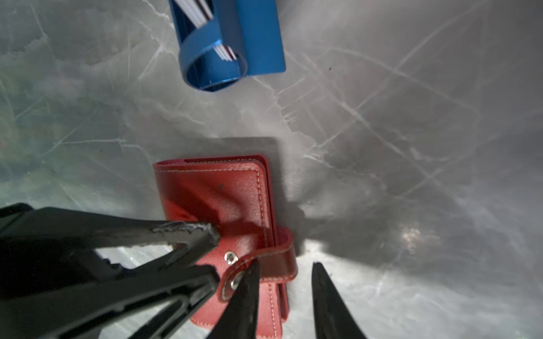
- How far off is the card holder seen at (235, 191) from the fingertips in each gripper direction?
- left: 24 millimeters, then up: 31 millimeters, then forward: 23 millimeters
